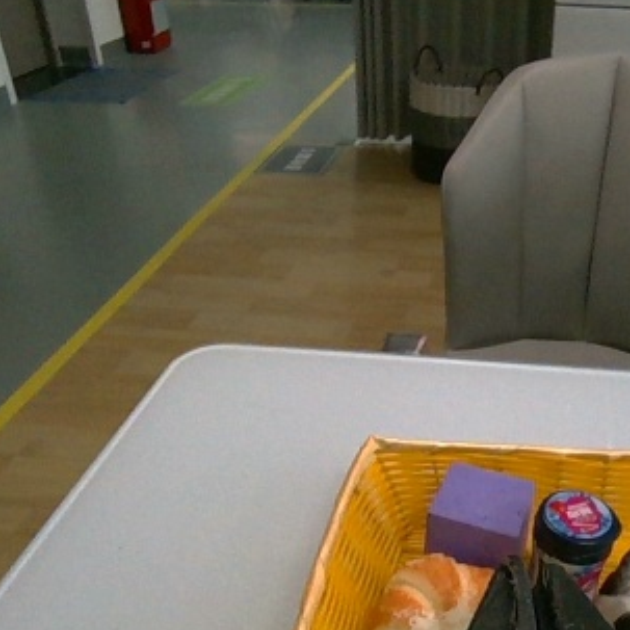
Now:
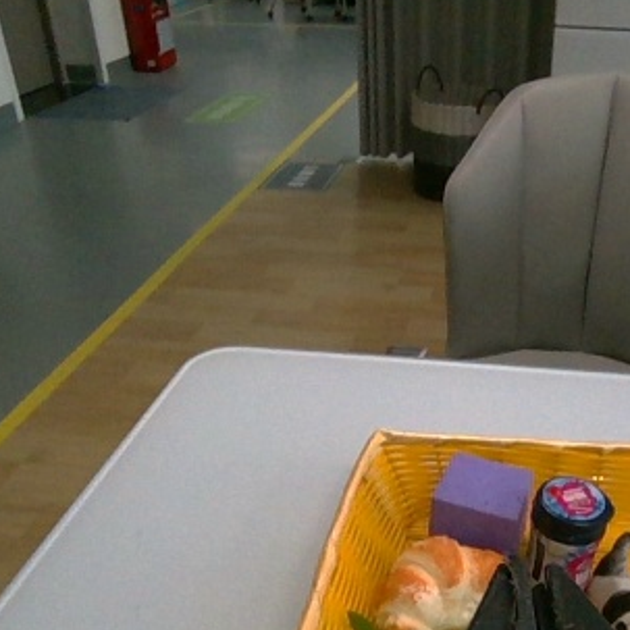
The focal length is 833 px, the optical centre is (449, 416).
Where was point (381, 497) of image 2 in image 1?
[374, 510]
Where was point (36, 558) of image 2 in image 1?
[12, 574]
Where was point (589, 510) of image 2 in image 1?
[595, 527]
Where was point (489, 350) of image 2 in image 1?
[489, 340]
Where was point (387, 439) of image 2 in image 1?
[381, 447]
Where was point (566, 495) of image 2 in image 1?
[570, 511]
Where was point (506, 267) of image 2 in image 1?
[506, 255]
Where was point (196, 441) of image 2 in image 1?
[182, 446]
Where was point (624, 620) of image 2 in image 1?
out of view
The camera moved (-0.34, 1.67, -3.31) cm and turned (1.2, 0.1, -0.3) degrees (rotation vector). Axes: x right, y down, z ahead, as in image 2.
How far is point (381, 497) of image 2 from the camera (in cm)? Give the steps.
In image 1: (374, 510)
Lens distortion: small
With the camera's turn undone = (374, 510) rotated by (-1.2, -0.1, 0.3) degrees = (372, 527)
Parallax in y = 527 - 497 = 30 px
Pixels from centre = 527 - 416 = 111 px
Depth = (focal length * move down - pixels from centre * move ahead) / parallax = (833 * 1.67 - 111 * (-3.31)) / 30 = (1391.11 - (-367.41)) / 30 = 1758.52 / 30 = 58.6 cm
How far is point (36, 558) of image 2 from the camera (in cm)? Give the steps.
In image 1: (12, 574)
Lens distortion: small
With the camera's turn undone = (12, 574) rotated by (-1.2, -0.1, 0.3) degrees = (7, 590)
Parallax in y = 590 - 558 = 32 px
Pixels from centre = 590 - 416 = 174 px
Depth = (focal length * move down - pixels from centre * move ahead) / parallax = (833 * 1.67 - 174 * (-3.31)) / 32 = (1391.11 - (-575.94)) / 32 = 1967.05 / 32 = 61.5 cm
